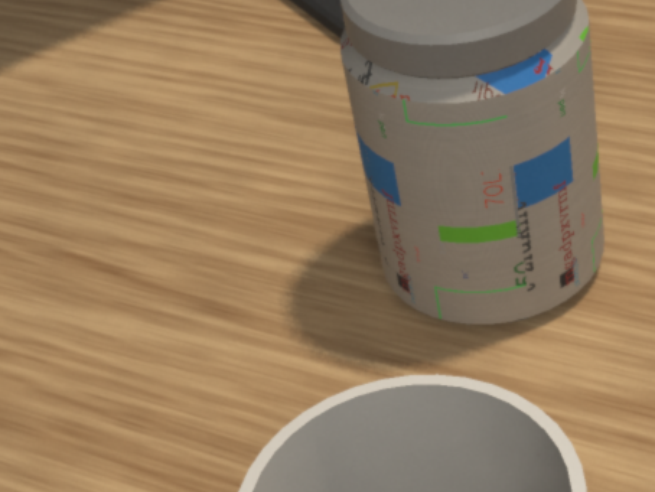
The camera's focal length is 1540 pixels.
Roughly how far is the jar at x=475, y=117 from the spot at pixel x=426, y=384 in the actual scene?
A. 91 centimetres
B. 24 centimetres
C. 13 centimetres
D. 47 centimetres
C.
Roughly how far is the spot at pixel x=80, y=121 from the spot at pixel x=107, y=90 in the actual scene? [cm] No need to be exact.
2 centimetres
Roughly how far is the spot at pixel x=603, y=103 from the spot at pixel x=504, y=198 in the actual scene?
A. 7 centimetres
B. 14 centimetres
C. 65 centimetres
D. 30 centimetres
B.
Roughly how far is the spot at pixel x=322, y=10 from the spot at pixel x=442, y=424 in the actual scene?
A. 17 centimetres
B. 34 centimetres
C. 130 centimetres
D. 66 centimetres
B.
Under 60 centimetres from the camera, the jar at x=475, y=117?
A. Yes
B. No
A.
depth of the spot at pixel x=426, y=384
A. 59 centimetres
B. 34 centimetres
B.
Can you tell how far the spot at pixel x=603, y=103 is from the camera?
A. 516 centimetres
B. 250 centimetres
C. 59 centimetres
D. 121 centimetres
C.
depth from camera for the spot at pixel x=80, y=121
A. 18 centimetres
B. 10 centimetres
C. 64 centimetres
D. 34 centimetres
C.
